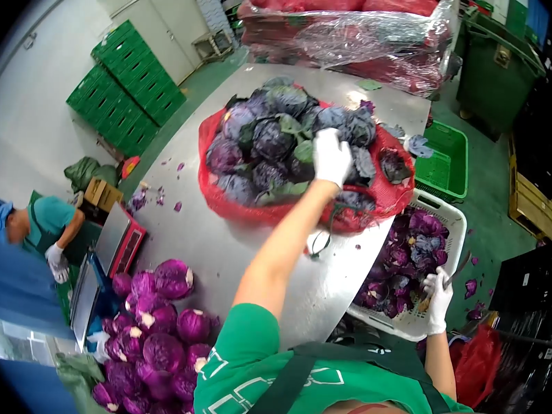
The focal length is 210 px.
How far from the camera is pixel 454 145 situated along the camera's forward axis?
1025mm

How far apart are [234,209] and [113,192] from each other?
2.190 metres

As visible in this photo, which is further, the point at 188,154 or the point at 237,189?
the point at 188,154

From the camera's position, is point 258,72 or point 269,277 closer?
point 269,277

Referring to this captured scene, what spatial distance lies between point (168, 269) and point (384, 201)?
65.1 centimetres

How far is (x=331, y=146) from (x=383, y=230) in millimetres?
310

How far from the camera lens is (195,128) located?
92.9 cm

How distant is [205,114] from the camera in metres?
0.965

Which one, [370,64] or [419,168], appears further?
[419,168]

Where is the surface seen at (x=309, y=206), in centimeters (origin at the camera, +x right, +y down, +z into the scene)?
(5.9, -0.1, 37.3)

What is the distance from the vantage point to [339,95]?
0.762 meters

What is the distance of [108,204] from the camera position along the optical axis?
1.771m

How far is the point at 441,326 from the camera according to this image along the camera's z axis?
0.286m

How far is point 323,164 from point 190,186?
1.895 feet

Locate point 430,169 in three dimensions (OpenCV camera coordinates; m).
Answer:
(1.126, -0.279, 1.238)

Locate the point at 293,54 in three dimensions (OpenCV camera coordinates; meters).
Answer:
(0.079, -0.829, 0.936)

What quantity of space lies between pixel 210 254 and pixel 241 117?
1.411 feet

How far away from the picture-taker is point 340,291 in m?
0.500

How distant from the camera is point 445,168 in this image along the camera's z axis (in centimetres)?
117.7

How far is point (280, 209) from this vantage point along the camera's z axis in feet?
1.808

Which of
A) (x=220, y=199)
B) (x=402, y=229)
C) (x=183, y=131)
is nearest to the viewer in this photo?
(x=220, y=199)

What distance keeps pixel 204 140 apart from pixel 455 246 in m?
1.076

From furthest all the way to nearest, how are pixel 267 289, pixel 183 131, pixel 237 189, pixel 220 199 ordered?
1. pixel 183 131
2. pixel 237 189
3. pixel 220 199
4. pixel 267 289
